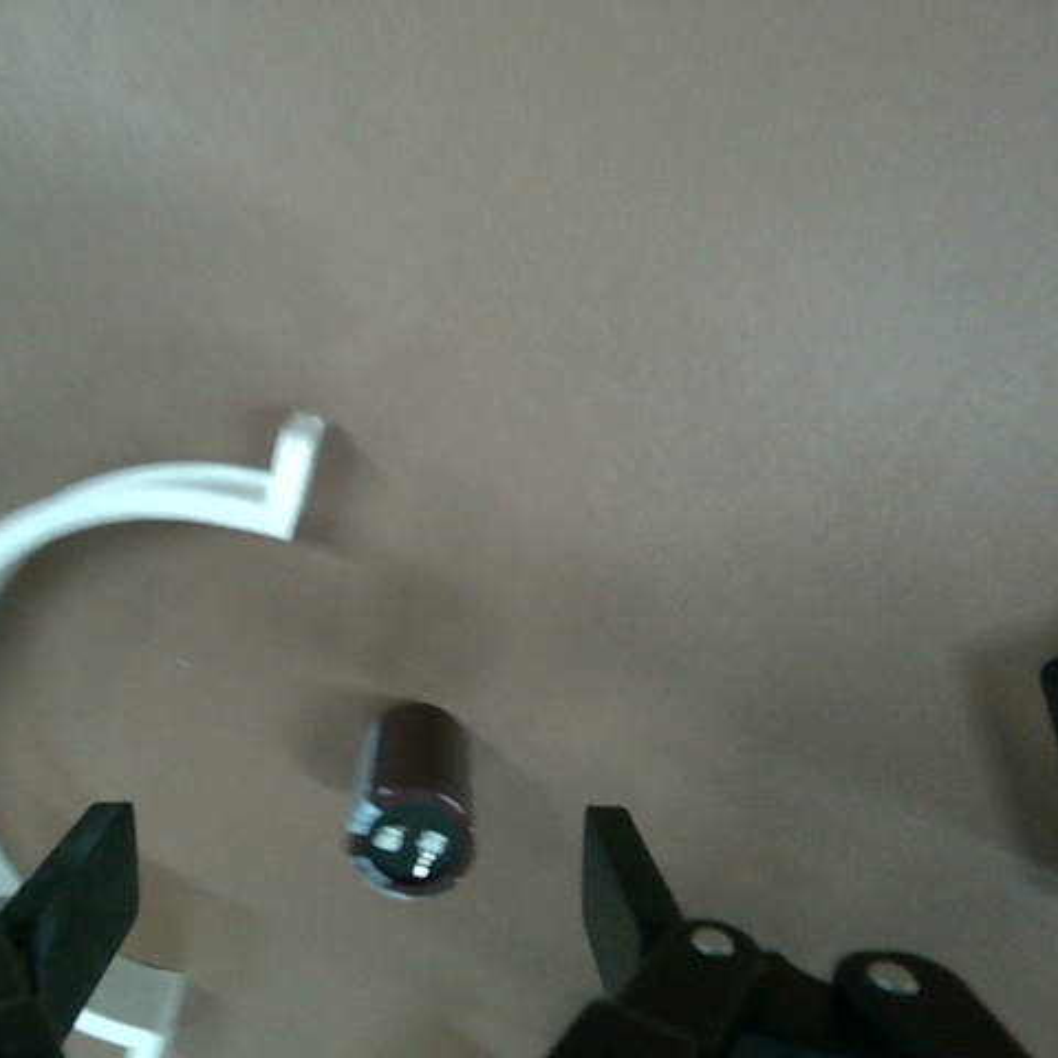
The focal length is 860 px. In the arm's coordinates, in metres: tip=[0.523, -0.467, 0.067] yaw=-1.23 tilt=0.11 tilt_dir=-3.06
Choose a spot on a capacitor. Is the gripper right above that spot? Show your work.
Capacitor: at (413, 814)
Going straight down, the gripper lands at: (367, 809)
Gap right in the image ≈ 0.010 m
Gap up in the image ≈ -0.001 m
Image right, in the arm's axes = (cos(yaw), sin(yaw)) = (cos(-1.23), sin(-1.23)) = (0.334, -0.942)
Image up, in the arm's axes = (-sin(yaw), cos(yaw)) = (0.942, 0.334)
Move = gap right × image right + gap up × image up = 0.010 × (0.334, -0.942) + (-0.001) × (0.942, 0.334) = (0.002, -0.010) m
New position = tip + move = (0.523, -0.467) + (0.002, -0.010) = (0.525, -0.477) m
Length of the move = √(0.002² + (-0.010)²) = 0.010 m
Lined up (within 0.02 m)? 0.010 < 0.02, so yes
